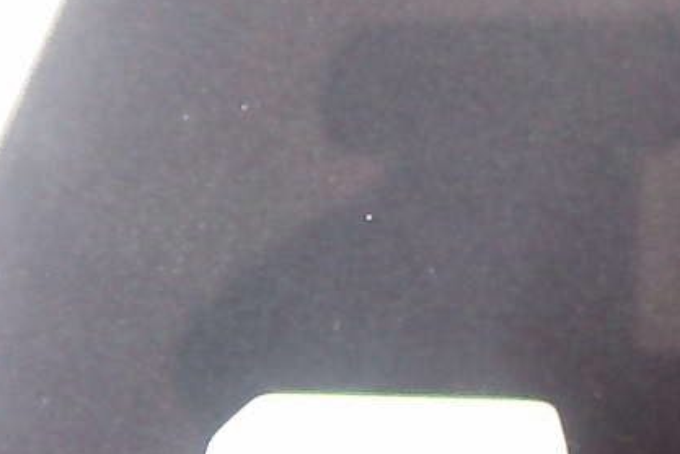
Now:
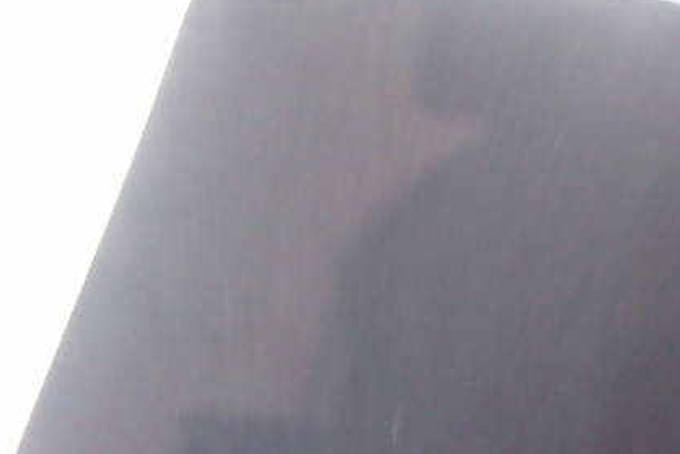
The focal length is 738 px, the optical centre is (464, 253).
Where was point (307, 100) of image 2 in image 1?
out of view
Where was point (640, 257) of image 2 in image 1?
[609, 44]
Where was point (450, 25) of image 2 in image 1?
out of view
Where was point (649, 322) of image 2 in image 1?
[620, 105]
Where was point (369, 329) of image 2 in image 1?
[339, 133]
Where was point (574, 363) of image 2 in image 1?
[548, 150]
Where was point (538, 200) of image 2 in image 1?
out of view
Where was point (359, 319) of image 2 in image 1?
[328, 125]
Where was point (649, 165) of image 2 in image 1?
out of view
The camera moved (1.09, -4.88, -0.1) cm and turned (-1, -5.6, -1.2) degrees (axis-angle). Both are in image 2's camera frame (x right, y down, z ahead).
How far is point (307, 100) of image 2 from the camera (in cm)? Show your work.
In image 1: out of view, so can't triangulate
Depth ≈ 18.6 cm
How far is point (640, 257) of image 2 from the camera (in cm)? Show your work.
In image 1: (609, 44)
Lens distortion: small
With the camera's turn undone = (609, 44) rotated by (1, 5.6, 1.2) degrees = (691, 29)
Shift in y = 29 - 257 = -228 px
Pixels from centre = 29 - 253 = -224 px
Depth = (focal length * move down - pixels from centre * move ahead) / shift = (738 * (-4.88) - (-224) * (-0.1)) / (-228) = (-3601.44 - 22.4) / (-228) = -3623.84 / (-228) = 15.9 cm
